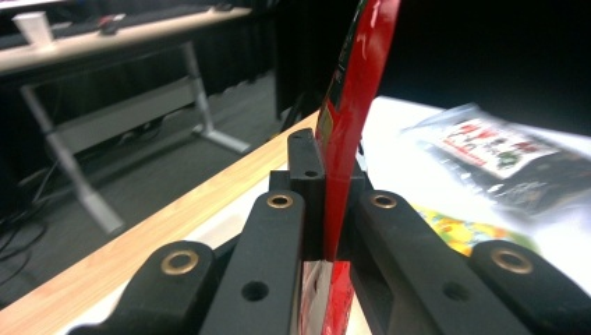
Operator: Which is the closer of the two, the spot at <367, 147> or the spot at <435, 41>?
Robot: spot at <367, 147>
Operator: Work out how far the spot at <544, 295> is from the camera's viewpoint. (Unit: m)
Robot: 0.052
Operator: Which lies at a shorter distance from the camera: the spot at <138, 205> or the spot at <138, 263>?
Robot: spot at <138, 263>
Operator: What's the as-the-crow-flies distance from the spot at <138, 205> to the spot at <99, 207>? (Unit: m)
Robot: 0.179
